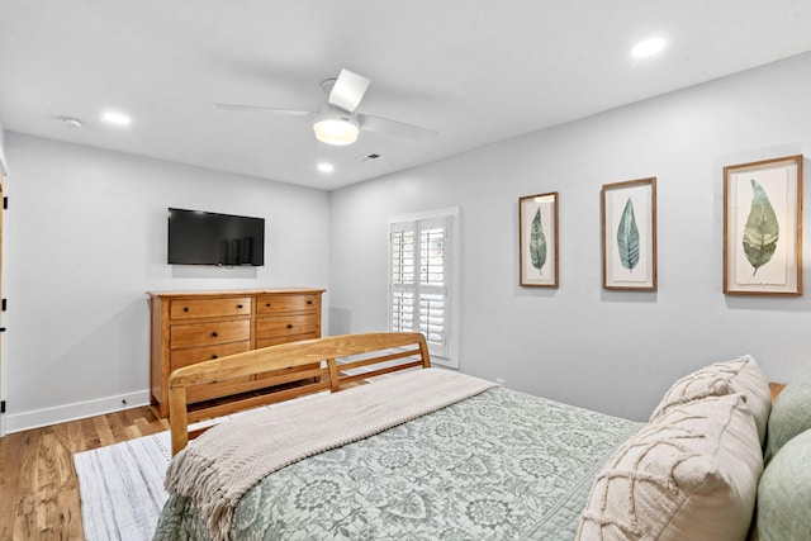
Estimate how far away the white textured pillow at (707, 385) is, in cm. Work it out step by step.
Opposite edges: (650, 415), (770, 415)
Actual size ≈ 38.3 cm
Size in pixels = 770 - 650 = 120 px
Focal length ≈ 390 px
Depth = focal length × actual size / size in pixels = 390 × 38.3 / 120 = 124.5 cm
